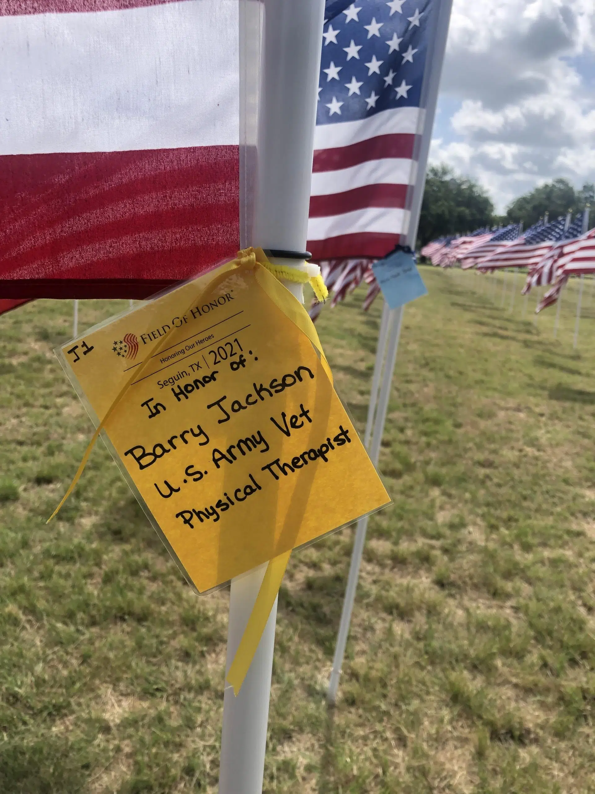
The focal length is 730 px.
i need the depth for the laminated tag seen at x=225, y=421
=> 361 millimeters
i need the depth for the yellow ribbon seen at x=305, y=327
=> 358 millimeters
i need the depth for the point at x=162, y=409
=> 358 millimeters
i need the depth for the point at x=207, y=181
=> 381 millimeters
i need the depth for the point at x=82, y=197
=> 392 millimeters
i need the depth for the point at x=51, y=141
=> 385 millimeters
